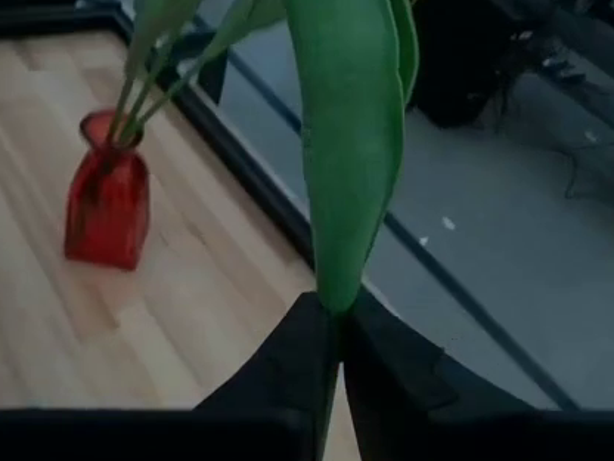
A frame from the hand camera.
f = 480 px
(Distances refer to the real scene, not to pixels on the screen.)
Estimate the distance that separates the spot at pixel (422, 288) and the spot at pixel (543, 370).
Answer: 1.5 ft
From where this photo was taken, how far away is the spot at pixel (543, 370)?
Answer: 5.1 ft
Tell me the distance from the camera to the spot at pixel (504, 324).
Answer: 5.3 ft
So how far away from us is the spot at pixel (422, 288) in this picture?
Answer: 5.3 ft
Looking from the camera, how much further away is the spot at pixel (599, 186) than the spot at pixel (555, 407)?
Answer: 3.0 ft
